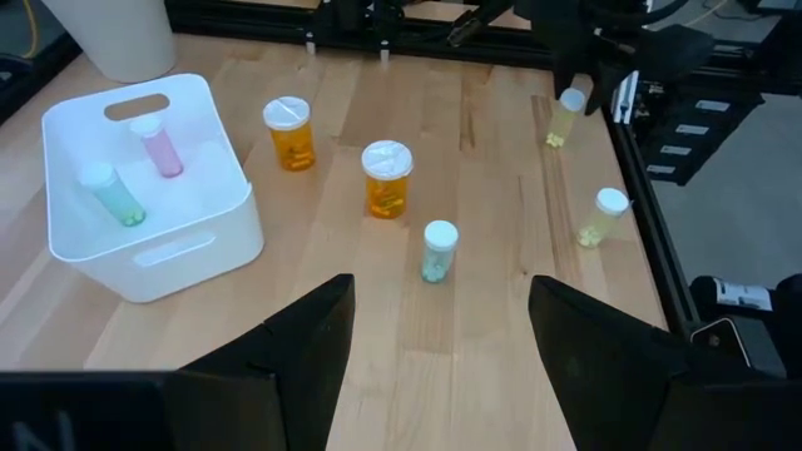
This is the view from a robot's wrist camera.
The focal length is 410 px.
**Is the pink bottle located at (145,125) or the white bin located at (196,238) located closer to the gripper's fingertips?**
white bin

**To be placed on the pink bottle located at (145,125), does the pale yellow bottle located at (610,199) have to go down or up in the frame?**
up

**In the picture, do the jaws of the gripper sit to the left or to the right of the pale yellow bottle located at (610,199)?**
left

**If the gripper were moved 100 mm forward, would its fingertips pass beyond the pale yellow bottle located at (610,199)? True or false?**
false

